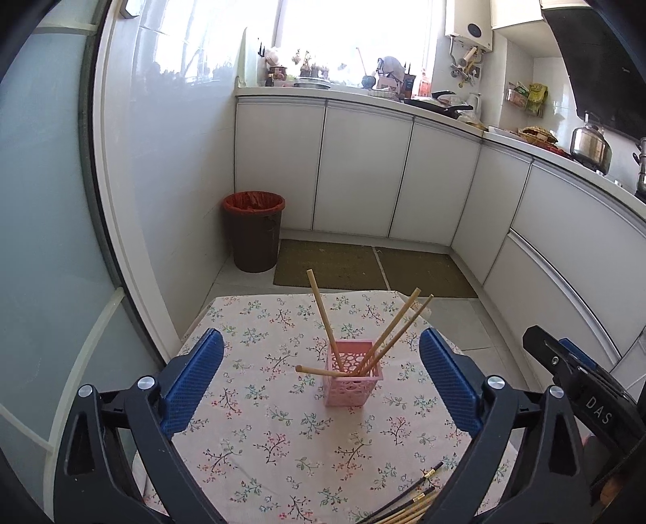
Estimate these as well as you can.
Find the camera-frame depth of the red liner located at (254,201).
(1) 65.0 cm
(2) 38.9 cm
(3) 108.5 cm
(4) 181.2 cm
(3) 108.5 cm
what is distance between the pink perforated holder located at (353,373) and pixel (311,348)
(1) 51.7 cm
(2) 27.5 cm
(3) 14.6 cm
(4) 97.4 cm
(3) 14.6 cm
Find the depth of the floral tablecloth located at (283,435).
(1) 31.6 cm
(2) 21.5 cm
(1) 31.6 cm
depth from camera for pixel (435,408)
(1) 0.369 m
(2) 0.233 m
(1) 0.369 m
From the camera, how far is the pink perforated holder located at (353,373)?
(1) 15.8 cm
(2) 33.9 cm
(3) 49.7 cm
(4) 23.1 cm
(2) 33.9 cm
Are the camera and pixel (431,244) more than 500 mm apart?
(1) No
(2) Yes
(2) Yes
